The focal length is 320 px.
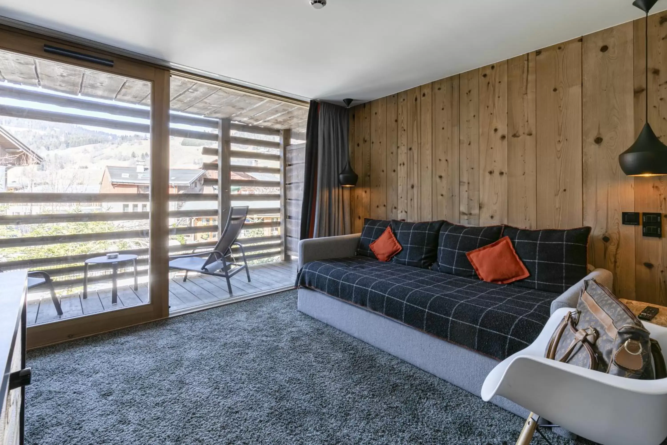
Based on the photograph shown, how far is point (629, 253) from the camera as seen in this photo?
7.22 feet

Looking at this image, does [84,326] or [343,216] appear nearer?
[84,326]

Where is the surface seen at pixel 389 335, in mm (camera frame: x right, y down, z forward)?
(401, 814, 2316)

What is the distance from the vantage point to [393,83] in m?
3.38

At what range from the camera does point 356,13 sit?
6.94 feet

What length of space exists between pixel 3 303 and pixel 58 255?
1963mm

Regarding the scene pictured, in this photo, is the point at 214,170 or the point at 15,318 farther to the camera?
the point at 214,170

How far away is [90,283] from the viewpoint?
2707 millimetres

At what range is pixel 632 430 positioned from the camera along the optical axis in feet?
2.94

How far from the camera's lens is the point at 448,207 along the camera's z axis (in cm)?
321

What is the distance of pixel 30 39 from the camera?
7.54 feet

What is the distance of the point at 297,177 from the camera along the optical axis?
4.83 meters

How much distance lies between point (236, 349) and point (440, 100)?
294 cm

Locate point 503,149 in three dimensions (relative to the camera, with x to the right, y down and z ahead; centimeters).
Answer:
(148, -63, 281)

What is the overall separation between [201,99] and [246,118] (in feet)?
2.78

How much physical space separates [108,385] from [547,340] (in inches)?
93.7

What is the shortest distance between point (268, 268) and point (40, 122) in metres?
3.21

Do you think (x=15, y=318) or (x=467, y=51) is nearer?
(x=15, y=318)

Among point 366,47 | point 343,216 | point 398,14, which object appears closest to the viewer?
point 398,14

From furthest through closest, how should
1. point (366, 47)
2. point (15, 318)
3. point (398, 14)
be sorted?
point (366, 47)
point (398, 14)
point (15, 318)

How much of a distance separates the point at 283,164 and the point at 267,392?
3881 mm

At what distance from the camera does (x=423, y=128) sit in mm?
3414

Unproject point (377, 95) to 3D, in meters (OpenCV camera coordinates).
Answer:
(0.51, -1.49, 3.79)
